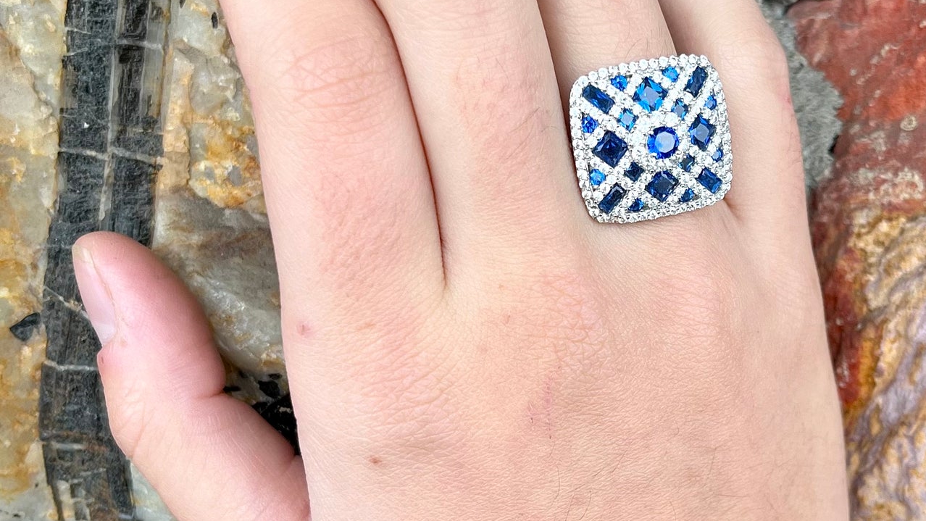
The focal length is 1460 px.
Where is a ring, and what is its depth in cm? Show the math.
Pixel: (651, 138)
Edges: (594, 217), (707, 60)
Size in the image = √((707 - 594)² + (217 - 60)²) = 193 px
Real size ≈ 2.8 cm
Distance = focal length · real size / size in the image = 1460 · 2.8 / 193 = 21.2 cm
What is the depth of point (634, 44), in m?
0.214
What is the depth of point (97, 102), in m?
0.227
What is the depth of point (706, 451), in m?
0.221
